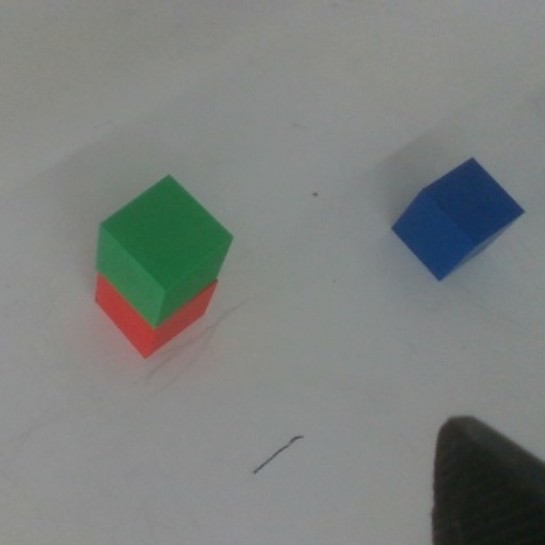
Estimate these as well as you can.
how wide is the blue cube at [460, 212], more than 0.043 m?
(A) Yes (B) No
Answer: (A)
